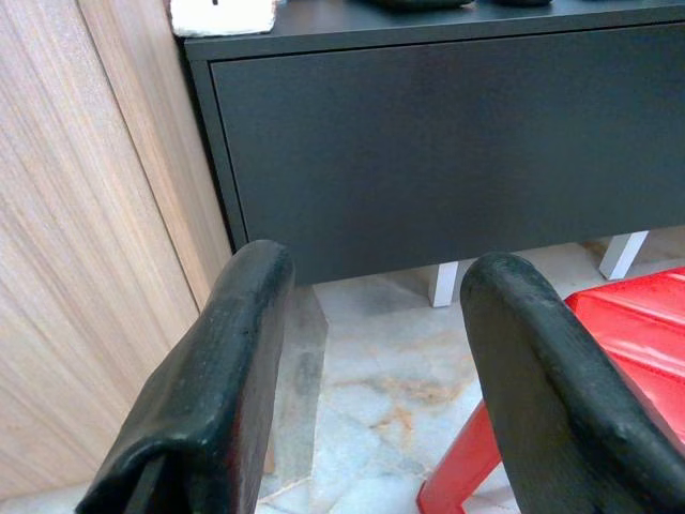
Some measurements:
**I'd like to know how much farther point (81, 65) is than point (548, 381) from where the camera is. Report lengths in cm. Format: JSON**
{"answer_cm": 18.0}

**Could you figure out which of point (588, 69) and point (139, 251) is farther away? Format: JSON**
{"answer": "point (588, 69)"}

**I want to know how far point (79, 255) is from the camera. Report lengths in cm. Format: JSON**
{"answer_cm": 33.0}

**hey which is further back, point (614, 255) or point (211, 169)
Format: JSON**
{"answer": "point (614, 255)"}

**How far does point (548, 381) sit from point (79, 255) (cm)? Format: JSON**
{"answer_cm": 35.4}

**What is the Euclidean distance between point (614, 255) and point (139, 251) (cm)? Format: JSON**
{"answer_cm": 91.4}

